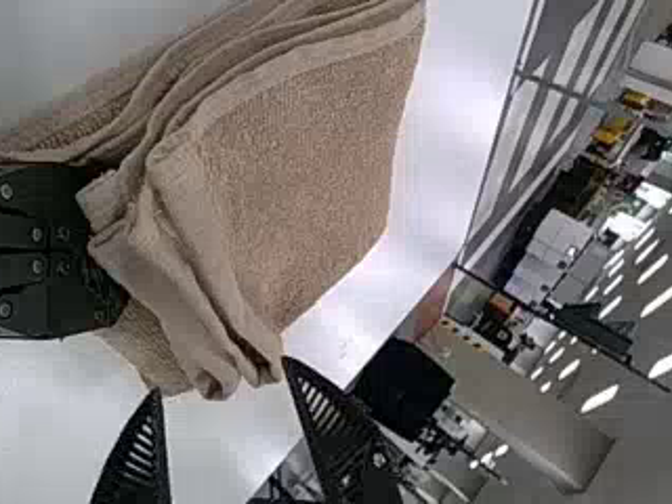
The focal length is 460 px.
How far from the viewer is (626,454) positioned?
4.535 metres

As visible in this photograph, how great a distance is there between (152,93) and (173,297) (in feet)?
0.251

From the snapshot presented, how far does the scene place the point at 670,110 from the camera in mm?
7255

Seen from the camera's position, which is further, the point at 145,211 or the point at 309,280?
the point at 309,280

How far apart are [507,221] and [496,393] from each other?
257.1 cm

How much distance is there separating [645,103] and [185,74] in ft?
29.753

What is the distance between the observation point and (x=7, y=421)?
0.208 m

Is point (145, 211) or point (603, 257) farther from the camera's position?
point (603, 257)

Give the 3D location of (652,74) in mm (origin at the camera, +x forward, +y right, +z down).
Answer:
(6541, 4288, -2428)

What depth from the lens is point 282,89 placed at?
18.2 centimetres

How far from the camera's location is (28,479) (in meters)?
0.245

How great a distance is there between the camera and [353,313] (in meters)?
0.562

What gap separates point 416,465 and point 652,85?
6.004 metres

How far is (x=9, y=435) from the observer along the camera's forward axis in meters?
0.215

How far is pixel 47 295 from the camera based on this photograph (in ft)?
0.447

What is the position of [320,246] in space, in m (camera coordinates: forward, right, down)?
(0.270, -0.010, -0.003)

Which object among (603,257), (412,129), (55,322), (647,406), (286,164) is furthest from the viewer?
(603,257)

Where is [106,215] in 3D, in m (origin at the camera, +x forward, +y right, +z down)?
(0.149, -0.079, -0.013)

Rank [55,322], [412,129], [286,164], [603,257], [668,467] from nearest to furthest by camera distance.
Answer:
[55,322], [286,164], [412,129], [668,467], [603,257]

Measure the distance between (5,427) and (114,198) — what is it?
150mm

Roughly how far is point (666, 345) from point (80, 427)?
6496mm

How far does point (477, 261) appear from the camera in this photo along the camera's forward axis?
680.5cm

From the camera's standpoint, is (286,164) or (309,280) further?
(309,280)
